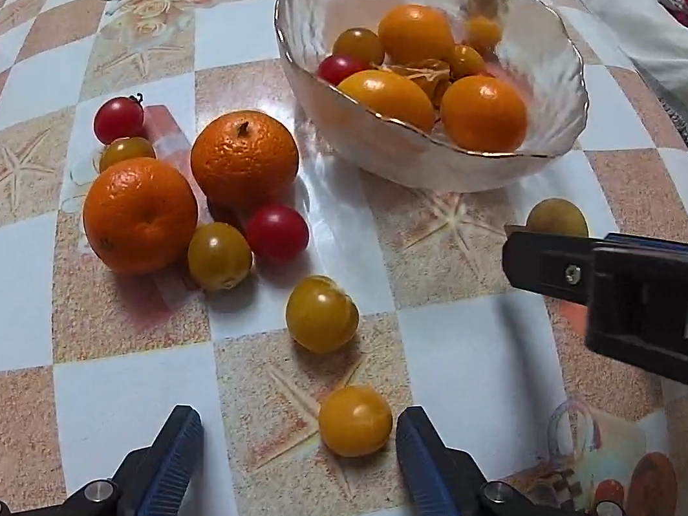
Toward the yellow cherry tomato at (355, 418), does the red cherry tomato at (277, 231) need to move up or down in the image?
Down
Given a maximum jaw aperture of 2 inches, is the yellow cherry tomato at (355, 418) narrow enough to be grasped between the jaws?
Yes
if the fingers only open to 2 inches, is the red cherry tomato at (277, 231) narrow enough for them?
Yes
